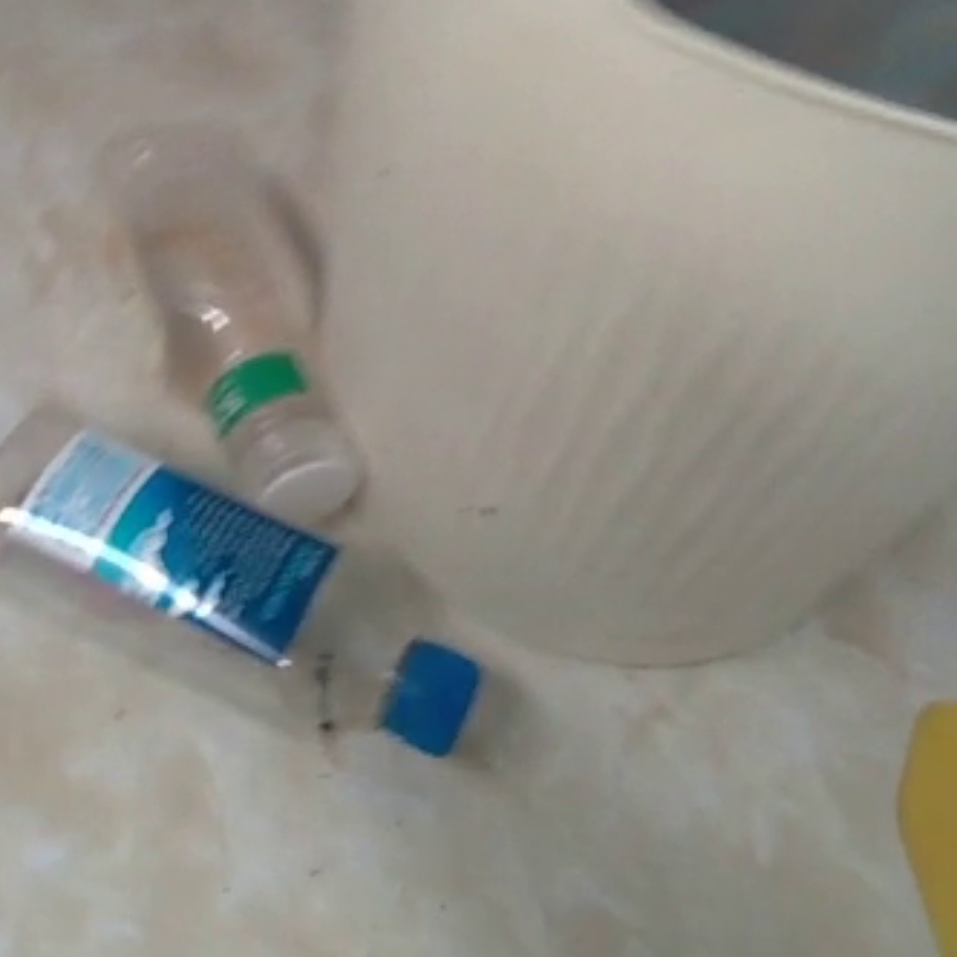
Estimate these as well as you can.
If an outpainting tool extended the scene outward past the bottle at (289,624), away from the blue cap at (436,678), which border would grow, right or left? left
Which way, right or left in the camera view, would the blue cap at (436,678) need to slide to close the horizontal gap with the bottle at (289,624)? left
